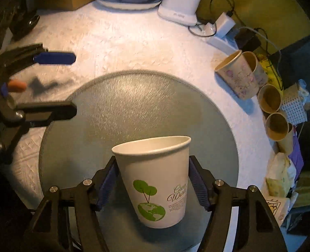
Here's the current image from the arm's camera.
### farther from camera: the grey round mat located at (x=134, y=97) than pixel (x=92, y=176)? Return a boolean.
True

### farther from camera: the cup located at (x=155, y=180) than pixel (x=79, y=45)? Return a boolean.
False

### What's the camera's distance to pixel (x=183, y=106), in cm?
17.7 cm

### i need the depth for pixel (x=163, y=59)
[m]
0.190 m

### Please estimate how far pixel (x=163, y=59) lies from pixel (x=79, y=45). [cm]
15.2 cm

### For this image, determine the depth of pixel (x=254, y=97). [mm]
240 mm

